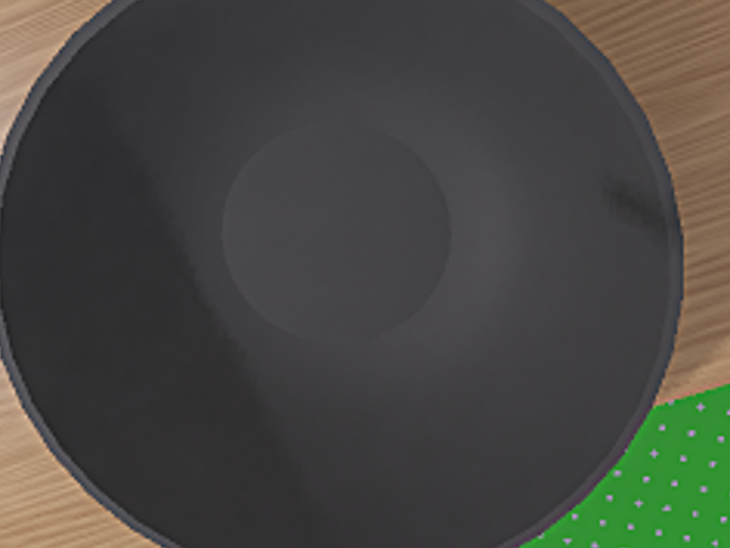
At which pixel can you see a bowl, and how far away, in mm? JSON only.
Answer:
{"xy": [332, 261], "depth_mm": 276}

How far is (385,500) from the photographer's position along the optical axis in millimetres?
267

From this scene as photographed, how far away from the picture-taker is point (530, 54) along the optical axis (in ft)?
0.741

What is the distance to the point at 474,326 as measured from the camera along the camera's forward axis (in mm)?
276

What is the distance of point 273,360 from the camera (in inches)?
11.17

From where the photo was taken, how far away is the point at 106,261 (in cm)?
25.9

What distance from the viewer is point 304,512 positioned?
0.266 m

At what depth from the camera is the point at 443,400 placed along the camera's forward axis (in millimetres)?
276

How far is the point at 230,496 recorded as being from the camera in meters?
0.264
